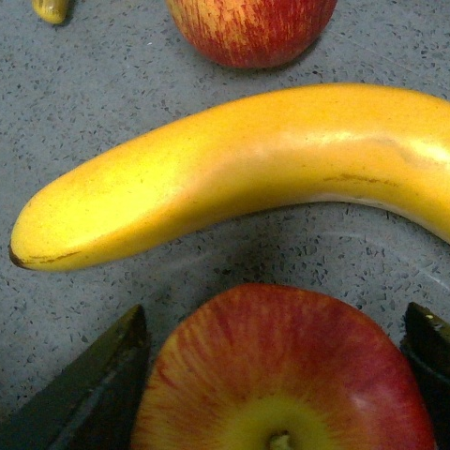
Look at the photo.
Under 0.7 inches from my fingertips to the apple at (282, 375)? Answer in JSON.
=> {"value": false}
